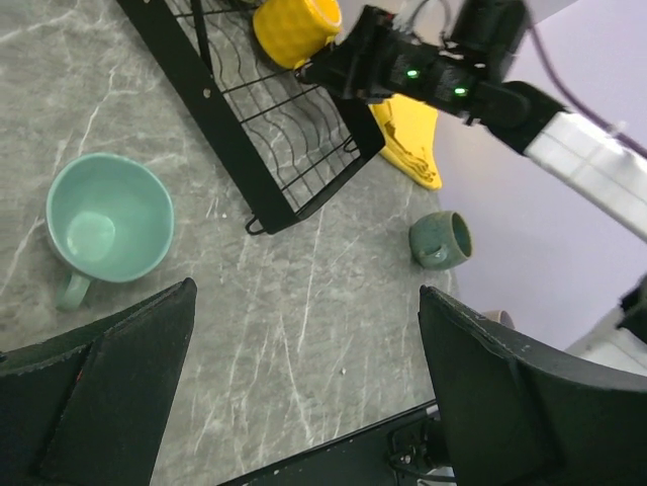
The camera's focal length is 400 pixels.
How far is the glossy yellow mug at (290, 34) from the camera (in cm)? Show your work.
True size ≈ 10.3 cm
Endpoints: (256, 34), (336, 34)
Size in the image = 336 - 256 = 80 px
Distance from the camera = focal length * true size / size in the image = 400 * 10.3 / 80 = 51.5 cm
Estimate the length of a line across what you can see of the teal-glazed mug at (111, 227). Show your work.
True size ≈ 8.5 cm
Endpoints: (49, 235), (173, 221)
Size in the image = sqrt((173 - 49)^2 + (235 - 221)^2) = 125 px
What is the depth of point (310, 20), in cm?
47.0
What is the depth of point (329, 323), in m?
0.505
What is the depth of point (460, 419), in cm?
10.4
